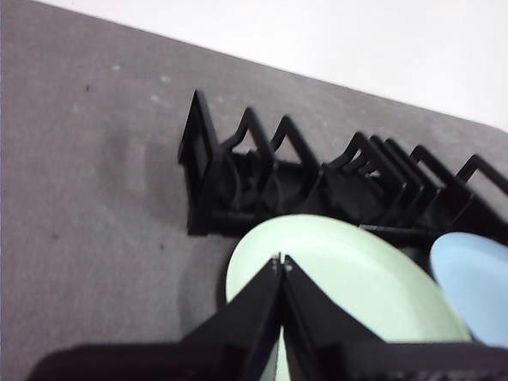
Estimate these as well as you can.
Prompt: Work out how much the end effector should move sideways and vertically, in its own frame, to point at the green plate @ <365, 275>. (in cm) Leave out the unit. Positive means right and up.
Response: +7.8, -12.9

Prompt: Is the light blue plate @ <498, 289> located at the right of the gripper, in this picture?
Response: yes

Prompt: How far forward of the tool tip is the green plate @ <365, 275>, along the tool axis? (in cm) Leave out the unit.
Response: 19.6

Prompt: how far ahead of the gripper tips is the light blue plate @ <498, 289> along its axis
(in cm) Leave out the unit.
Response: 24.0

